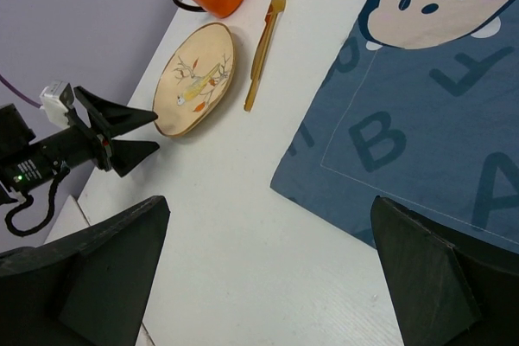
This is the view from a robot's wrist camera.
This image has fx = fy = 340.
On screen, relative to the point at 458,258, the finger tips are higher.
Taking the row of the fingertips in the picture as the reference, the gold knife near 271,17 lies above it.
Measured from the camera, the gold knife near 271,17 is 49 cm away.
